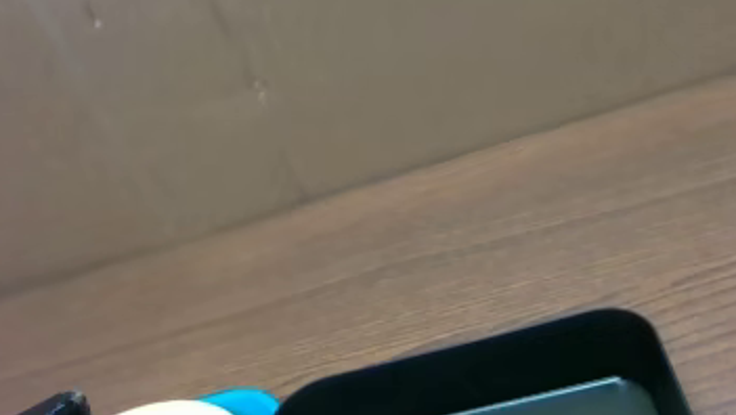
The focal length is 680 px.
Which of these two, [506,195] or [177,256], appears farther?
[177,256]

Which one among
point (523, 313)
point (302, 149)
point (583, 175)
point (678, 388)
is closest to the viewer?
point (678, 388)

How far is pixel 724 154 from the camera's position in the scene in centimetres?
46.4

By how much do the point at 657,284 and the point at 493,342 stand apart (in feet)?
0.380

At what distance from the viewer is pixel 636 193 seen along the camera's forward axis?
0.462 metres

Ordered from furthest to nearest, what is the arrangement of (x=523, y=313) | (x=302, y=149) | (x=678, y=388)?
(x=302, y=149)
(x=523, y=313)
(x=678, y=388)

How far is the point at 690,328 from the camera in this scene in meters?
0.339

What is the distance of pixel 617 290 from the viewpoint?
386mm

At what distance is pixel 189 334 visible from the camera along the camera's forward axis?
534 mm

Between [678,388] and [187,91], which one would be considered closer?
[678,388]

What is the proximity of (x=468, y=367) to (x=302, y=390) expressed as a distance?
84mm

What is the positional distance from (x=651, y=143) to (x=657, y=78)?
9.2 centimetres

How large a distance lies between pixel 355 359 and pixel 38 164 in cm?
41.3

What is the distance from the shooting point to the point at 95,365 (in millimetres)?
544

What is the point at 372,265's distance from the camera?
51.7 centimetres

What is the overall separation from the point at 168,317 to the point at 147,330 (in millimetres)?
18

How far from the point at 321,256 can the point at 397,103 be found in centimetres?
15.4

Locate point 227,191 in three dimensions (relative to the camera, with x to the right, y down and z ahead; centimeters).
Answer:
(-13.3, -1.6, 66.7)

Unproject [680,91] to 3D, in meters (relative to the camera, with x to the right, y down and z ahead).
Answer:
(0.276, -0.102, 0.575)

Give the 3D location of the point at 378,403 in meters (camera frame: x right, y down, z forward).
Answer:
(0.006, 0.100, 0.353)

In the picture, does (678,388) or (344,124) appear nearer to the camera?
(678,388)

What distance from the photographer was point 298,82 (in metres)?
0.605

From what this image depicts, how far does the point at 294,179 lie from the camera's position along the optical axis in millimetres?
653
